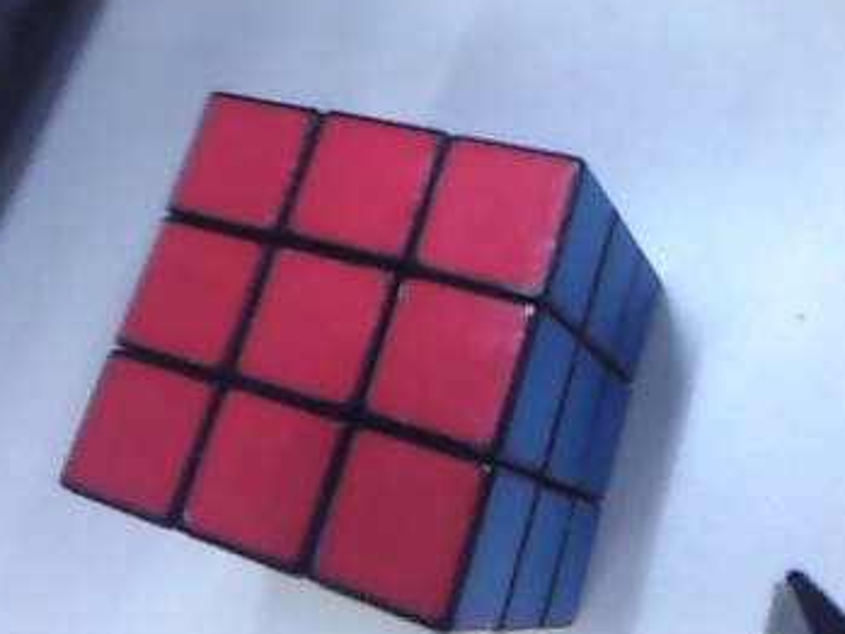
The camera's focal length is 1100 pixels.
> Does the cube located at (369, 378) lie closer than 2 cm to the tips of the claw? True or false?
false
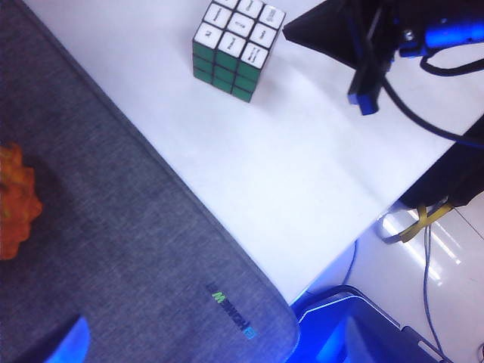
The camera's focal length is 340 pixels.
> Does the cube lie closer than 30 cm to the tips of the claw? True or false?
true
